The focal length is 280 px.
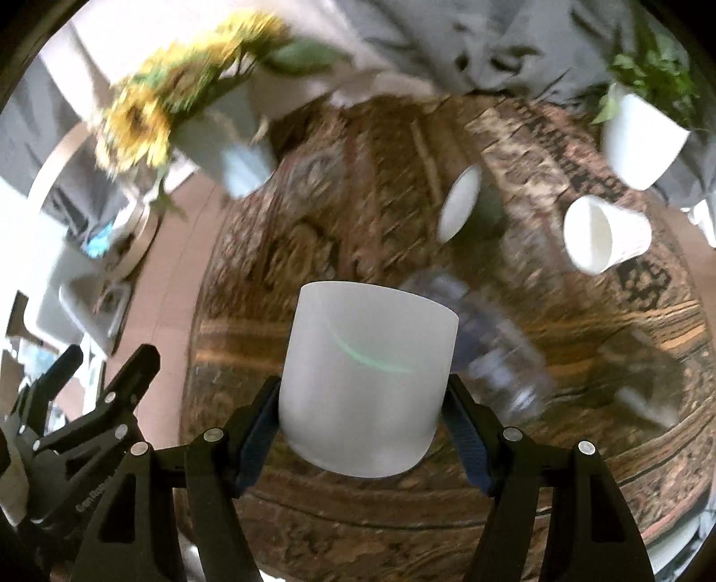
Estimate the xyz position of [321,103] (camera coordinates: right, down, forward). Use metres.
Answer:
(-0.069, -0.346, 0.372)

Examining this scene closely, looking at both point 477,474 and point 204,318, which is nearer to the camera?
point 477,474

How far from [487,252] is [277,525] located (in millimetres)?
321

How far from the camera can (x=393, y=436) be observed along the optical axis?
8.5 cm

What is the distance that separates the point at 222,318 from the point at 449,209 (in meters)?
0.270

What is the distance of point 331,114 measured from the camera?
0.397 meters

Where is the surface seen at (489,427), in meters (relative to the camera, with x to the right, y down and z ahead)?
(0.042, 0.040, 0.078)

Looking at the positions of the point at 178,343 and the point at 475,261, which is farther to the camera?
the point at 178,343

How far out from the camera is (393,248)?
0.267m

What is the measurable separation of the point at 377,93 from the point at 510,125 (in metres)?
0.228

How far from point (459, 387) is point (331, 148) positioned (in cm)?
39.1

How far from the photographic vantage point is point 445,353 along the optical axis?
9.7 cm

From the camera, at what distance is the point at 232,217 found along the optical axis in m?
0.354

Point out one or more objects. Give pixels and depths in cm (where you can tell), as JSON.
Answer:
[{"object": "white patterned cup", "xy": [604, 235]}, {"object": "plain white cup", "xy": [367, 376], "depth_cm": 8.5}, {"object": "clear glass", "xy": [492, 340]}, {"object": "patterned cloth", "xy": [339, 215], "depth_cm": 30.2}]

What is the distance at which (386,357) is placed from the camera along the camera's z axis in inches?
3.37

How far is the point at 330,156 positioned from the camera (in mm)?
358

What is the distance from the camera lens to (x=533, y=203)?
25.4 centimetres

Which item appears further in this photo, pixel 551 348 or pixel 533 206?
pixel 533 206
